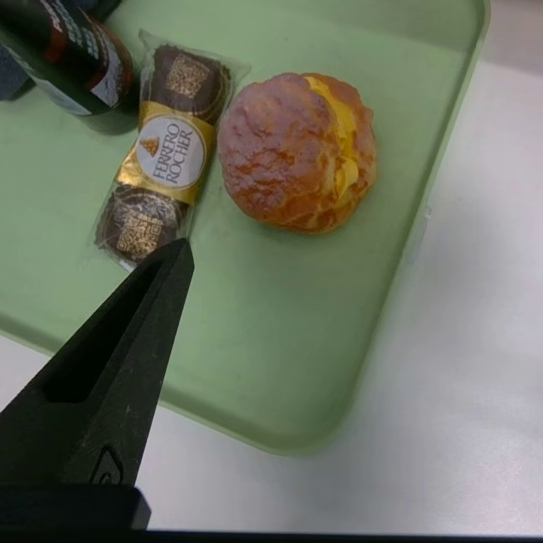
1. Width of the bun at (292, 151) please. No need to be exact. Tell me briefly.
73 millimetres or so.
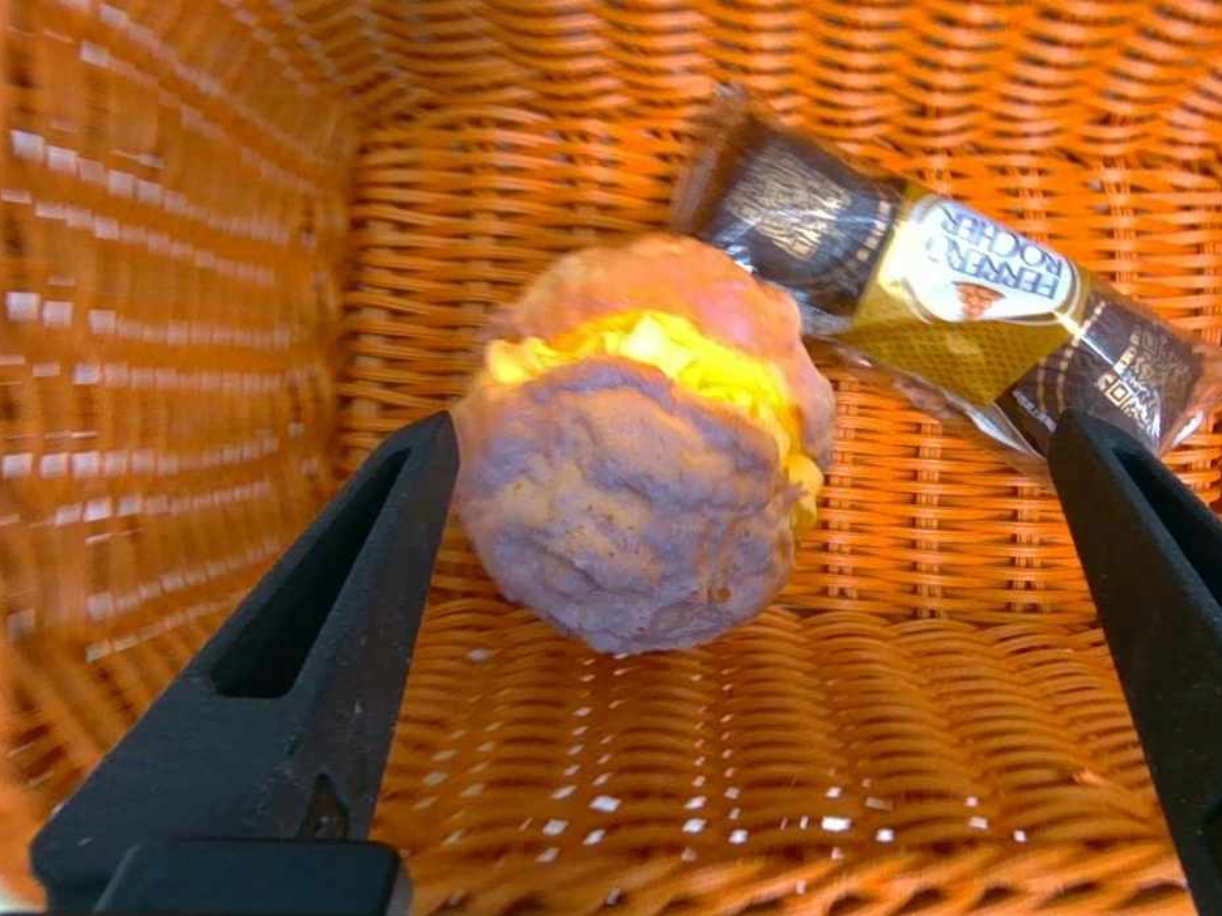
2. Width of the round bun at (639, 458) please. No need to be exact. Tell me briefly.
72 millimetres or so.
